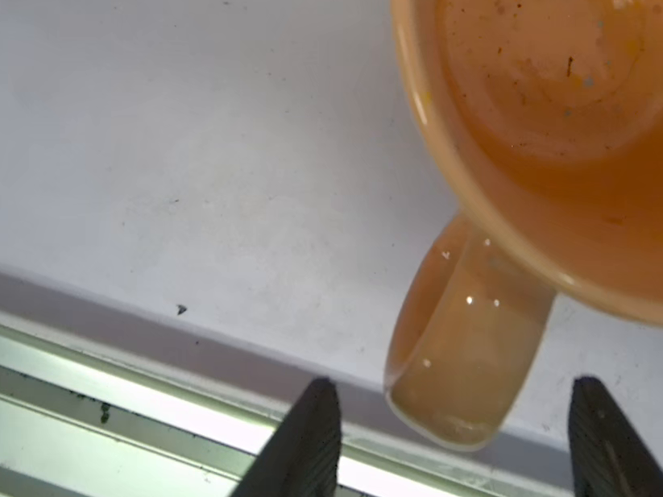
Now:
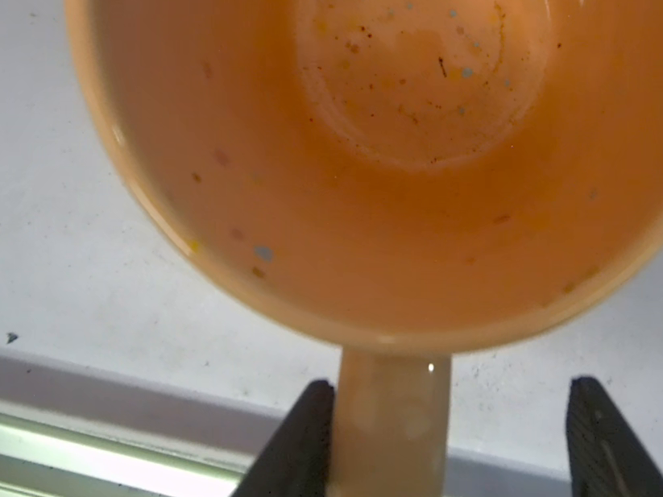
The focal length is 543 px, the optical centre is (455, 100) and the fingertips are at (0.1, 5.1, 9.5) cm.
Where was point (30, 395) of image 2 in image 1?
[197, 367]
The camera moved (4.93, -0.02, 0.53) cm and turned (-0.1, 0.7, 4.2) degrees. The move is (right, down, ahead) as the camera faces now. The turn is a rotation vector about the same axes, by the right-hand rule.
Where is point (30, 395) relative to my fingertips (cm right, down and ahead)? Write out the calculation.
Match in image 1: (197, 367)
Lens distortion: small
Corrected for the turn = (197, 367) rotated by (0.1, -0.7, -4.2) degrees = (209, 386)
Parallax in x = 209 - 30 = 179 px
Pixels from centre = 209 - 455 = -246 px
Depth = (focal length * move right - pixels from centre * move ahead) / parallax = (543 * 4.93 - (-246) * 0.53) / 179 = (2676.99 - (-130.38)) / 179 = 2807.37 / 179 = 15.7 cm
Right of the camera ≈ -12.3 cm
Down from the camera ≈ 8.0 cm
Offset = (right, down, depth) - fingertips = (-12.3, 8.0, 15.7) - (0.1, 5.1, 9.5) = (-12.4, 2.9, 6.2) cm
Would the fingertips close on that exact spot? no
